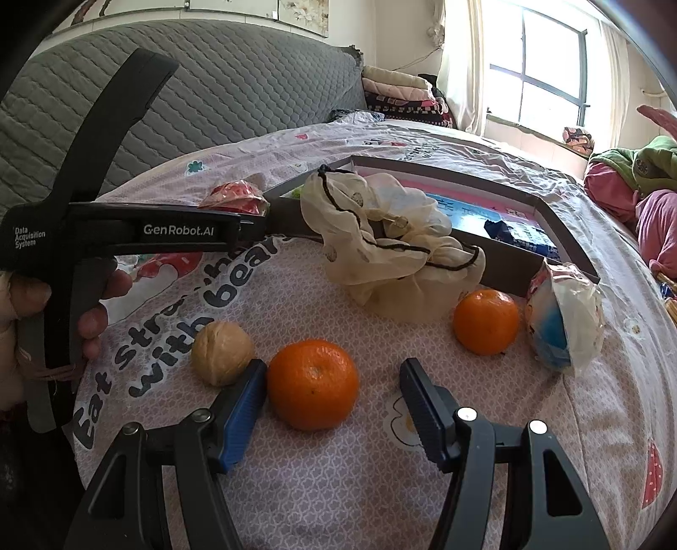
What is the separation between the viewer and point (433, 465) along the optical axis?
87mm

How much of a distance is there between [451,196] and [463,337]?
0.851 feet

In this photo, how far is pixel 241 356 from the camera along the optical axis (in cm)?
11.5

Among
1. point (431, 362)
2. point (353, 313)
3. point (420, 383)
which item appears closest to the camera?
point (420, 383)

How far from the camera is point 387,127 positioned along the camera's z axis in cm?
81.6

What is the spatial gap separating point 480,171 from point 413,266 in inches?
19.41

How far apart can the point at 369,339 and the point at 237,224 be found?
0.296 ft

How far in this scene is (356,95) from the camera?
1.367 m

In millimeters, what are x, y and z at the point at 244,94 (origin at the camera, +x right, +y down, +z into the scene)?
(-332, -733, 687)

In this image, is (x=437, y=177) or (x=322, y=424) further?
(x=437, y=177)

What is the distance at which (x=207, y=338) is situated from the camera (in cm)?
11.3

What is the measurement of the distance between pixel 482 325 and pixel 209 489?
129 mm

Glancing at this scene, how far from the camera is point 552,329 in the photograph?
94mm

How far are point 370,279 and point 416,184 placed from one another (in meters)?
0.286

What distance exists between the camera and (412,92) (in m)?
1.363

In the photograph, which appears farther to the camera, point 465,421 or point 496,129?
point 496,129

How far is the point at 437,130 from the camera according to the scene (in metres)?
1.175

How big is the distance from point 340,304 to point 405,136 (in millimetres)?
775

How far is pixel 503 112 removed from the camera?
6.687 ft

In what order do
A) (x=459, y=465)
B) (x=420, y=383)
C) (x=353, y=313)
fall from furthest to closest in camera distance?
(x=353, y=313)
(x=420, y=383)
(x=459, y=465)

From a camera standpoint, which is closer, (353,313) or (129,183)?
(353,313)

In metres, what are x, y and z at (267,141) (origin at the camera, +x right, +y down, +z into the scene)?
(-0.179, -0.406, 0.578)

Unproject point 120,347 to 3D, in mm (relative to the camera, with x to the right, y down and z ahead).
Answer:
(-140, 33, 124)
